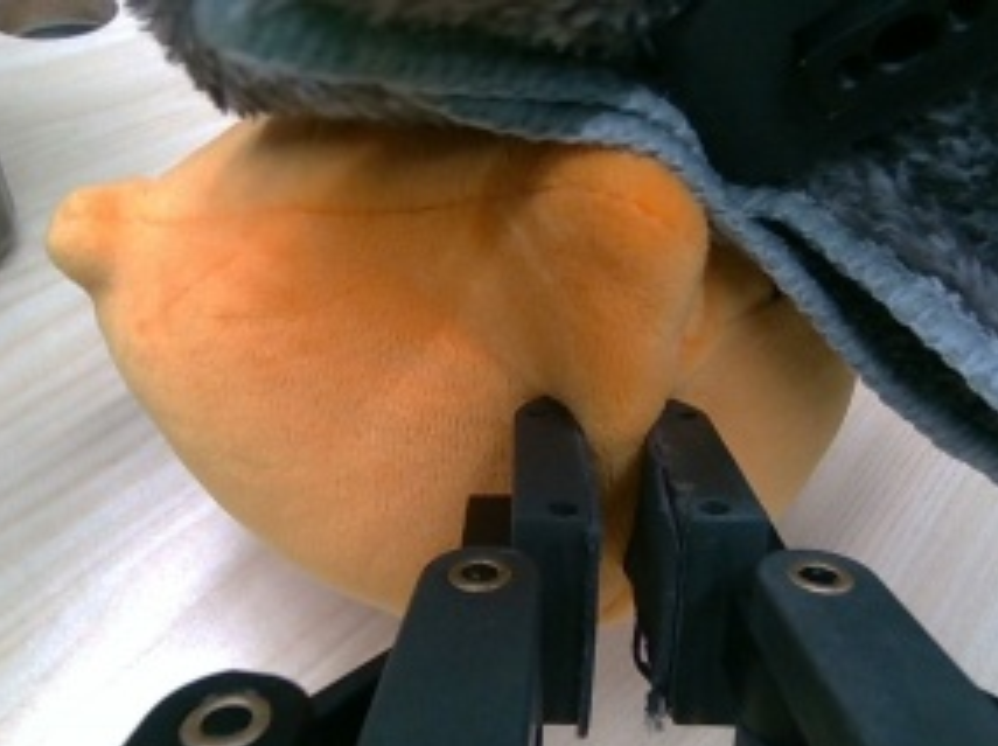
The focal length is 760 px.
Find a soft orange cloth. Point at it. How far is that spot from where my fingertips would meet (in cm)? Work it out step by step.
Where the fingertips would meet: at (608, 463), depth ≈ 11.2 cm
Soft orange cloth: at (362, 281), depth ≈ 10.1 cm
Forward = object depth - fingertip depth = 10.1 - 11.2 = -1.1 cm
Right of the fingertips ≈ -3.4 cm
Down from the fingertips ≈ -2.5 cm
Distance = sqrt(forward^2 + right^2 + down^2) = sqrt((-1.1)^2 + (-3.4)^2 + (-2.5)^2) = 4.4 cm
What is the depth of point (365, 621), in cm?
17.2
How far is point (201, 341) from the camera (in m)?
0.112
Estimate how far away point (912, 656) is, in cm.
6.0
